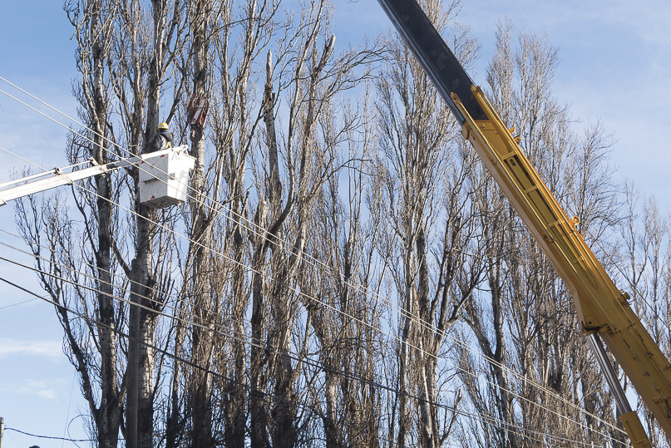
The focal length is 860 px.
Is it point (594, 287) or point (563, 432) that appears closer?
point (594, 287)

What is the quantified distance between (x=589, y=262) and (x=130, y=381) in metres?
7.94

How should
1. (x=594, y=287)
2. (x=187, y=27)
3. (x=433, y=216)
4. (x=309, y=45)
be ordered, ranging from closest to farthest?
(x=594, y=287), (x=187, y=27), (x=309, y=45), (x=433, y=216)

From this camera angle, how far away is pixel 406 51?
25213mm

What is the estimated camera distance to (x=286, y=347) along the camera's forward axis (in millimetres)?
17238

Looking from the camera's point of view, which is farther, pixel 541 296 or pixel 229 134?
pixel 541 296

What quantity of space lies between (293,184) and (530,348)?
449 inches

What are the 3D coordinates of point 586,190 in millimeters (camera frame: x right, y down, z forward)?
(8631, -1115, 30958)

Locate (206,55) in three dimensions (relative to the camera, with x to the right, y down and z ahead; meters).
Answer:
(-2.67, -3.48, 17.80)

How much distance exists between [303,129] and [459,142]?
688cm

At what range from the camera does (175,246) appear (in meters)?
16.1

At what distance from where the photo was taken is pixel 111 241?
15461 millimetres

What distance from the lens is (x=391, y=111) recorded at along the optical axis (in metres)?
25.9

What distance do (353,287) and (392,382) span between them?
2.55 m

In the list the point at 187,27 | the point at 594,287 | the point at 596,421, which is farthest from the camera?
the point at 596,421

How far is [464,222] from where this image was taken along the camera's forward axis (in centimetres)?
2564

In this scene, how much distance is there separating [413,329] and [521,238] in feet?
20.4

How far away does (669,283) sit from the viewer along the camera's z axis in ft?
139

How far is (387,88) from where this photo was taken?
2621cm

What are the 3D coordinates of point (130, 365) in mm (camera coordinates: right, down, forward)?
(-3511, 2411, 14332)

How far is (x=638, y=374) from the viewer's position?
46.8 feet

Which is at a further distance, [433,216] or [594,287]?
[433,216]

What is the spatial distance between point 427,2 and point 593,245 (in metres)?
10.1
